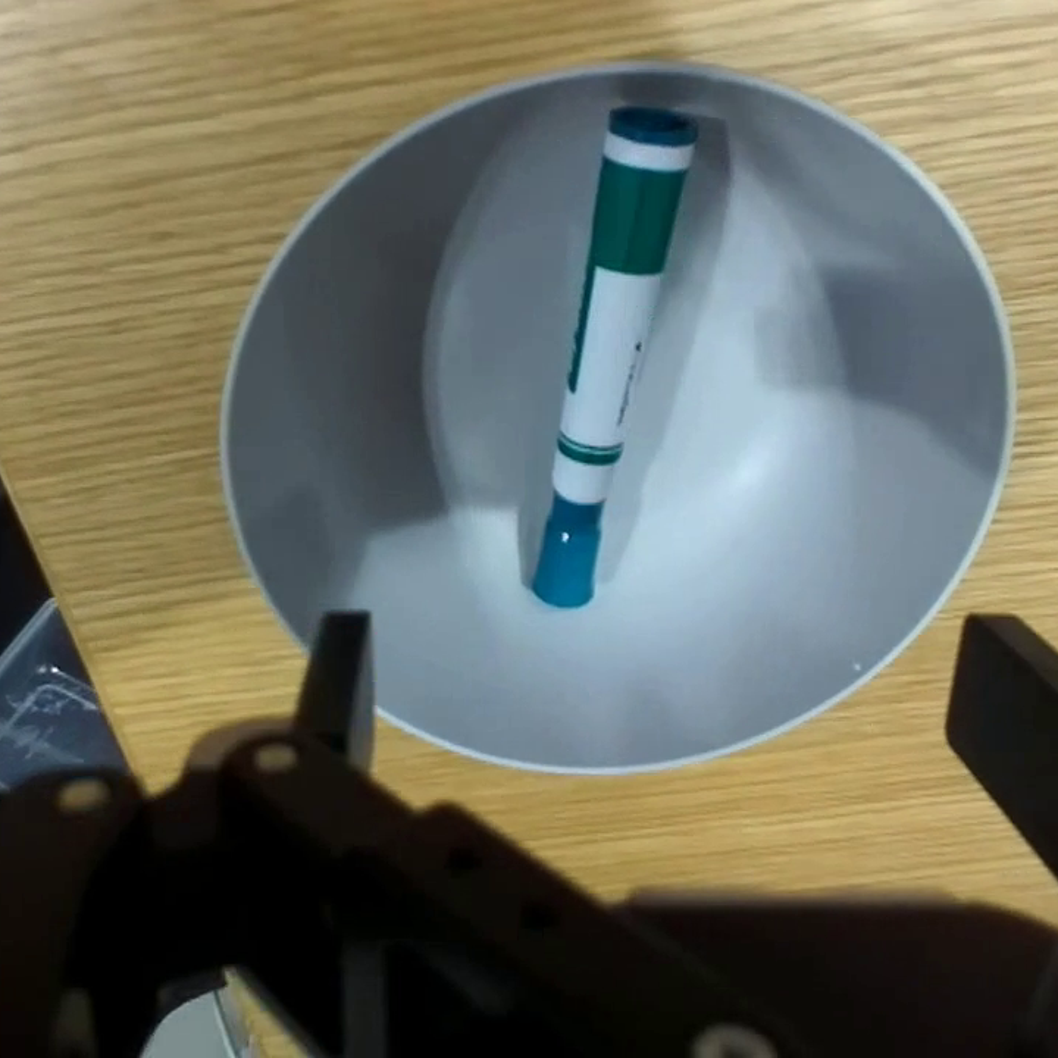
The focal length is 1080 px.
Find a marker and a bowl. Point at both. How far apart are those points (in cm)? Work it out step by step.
Marker: at (609, 346), depth ≈ 25.6 cm
Bowl: at (353, 397), depth ≈ 27.8 cm
Gap in the image plane ≈ 6.4 cm
Depth gap = 27.8 - 25.6 = 2.2 cm
Distance = sqrt(gap in the image plane^2 + depth gap^2) = sqrt(6.4^2 + 2.2^2) = 6.8 cm
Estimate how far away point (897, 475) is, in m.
0.267
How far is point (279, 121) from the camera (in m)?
0.259
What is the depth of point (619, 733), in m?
0.287
